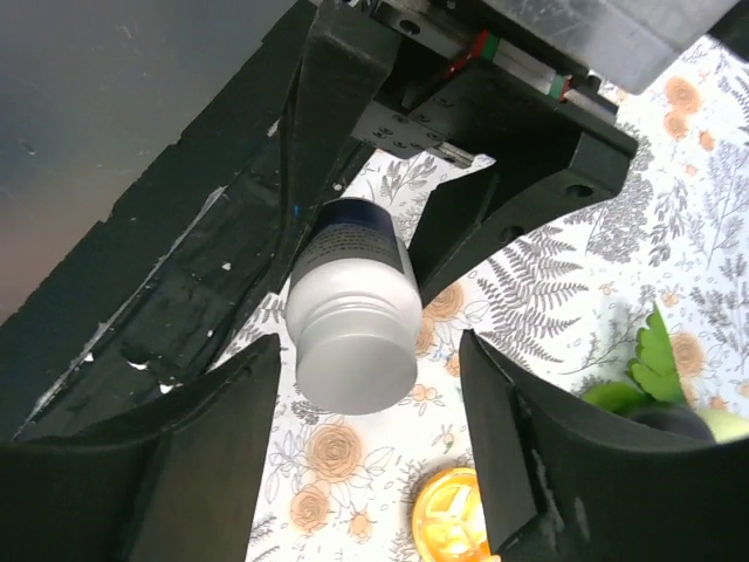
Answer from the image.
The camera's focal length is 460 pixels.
Q: tool tip to the white pill bottle seen at (355, 301), distance please
Use centimeters. Answer in a sentence.
A: The separation between the fingertips and the white pill bottle seen at (355, 301) measures 1.5 centimeters.
Q: Could you estimate how far the white cap seen at (355, 354) is from the camera (centimeters)? Answer in a sentence.
A: The camera is separated from the white cap seen at (355, 354) by 14.4 centimeters.
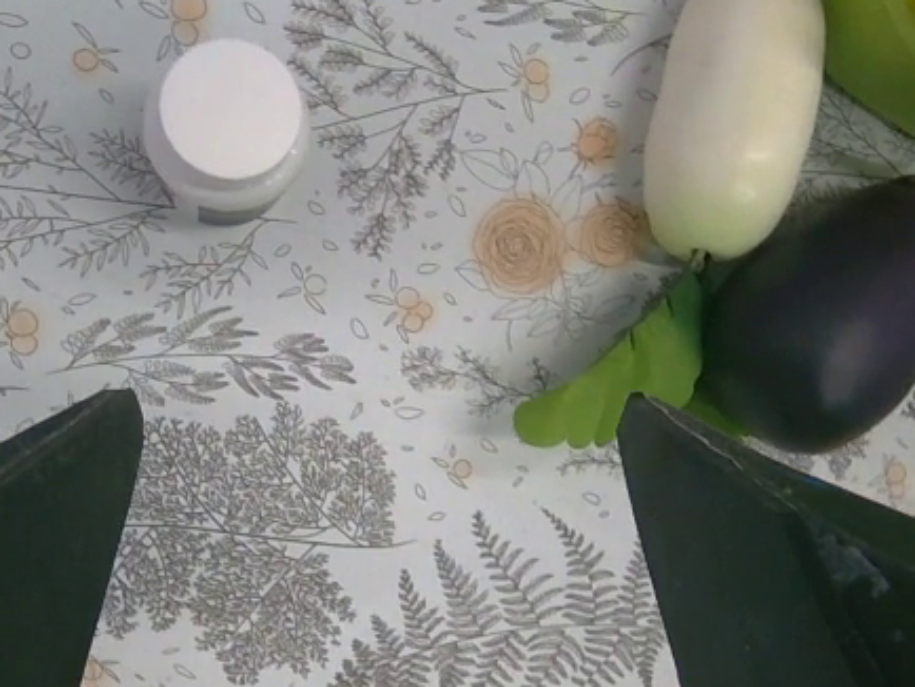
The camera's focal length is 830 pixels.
Q: tool tip to the green dish seen at (884, 53), distance please
Use centimeters. Answer in a sentence.
A: The separation between the fingertips and the green dish seen at (884, 53) measures 27.5 centimeters.
Q: Could you estimate how far the eggplant seen at (823, 325) is from the camera (centimeters)? Answer in a sentence.
A: The camera is separated from the eggplant seen at (823, 325) by 29.0 centimeters.
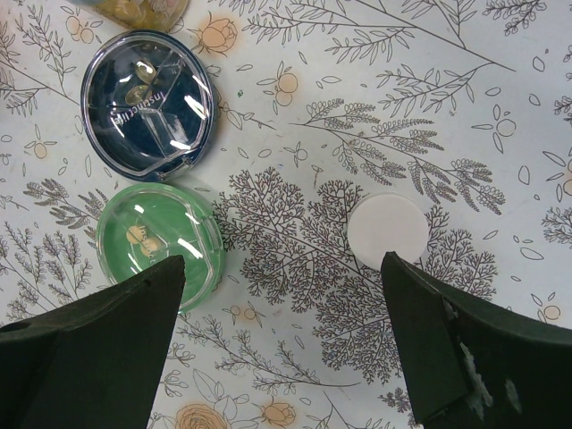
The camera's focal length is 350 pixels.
Q: tool tip to the bottle seen at (159, 15), distance please
Use centimeters. Answer in a sentence.
A: The separation between the fingertips and the bottle seen at (159, 15) measures 13.4 centimeters.
Q: Could you estimate how far the dark blue dish seen at (152, 134) is from the camera (centimeters)? Answer in a sentence.
A: The camera is separated from the dark blue dish seen at (152, 134) by 18.3 centimeters.
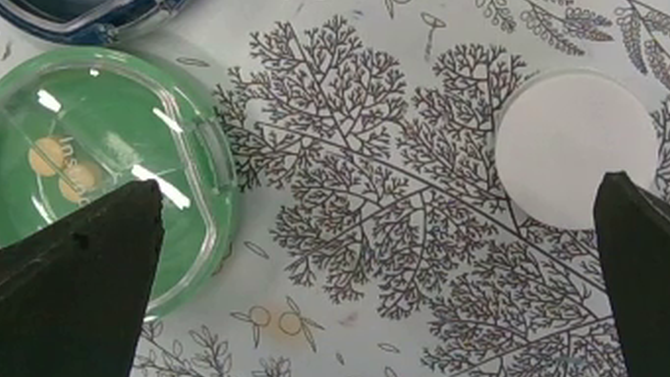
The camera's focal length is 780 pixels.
Q: tool tip to the white cap seen at (574, 128), distance please
Use centimeters. Answer in a sentence.
A: The separation between the fingertips and the white cap seen at (574, 128) measures 6.0 centimeters.
Q: Could you estimate how far the green dish seen at (81, 120) is from the camera (centimeters)? Answer in a sentence.
A: The camera is separated from the green dish seen at (81, 120) by 20.5 centimeters.
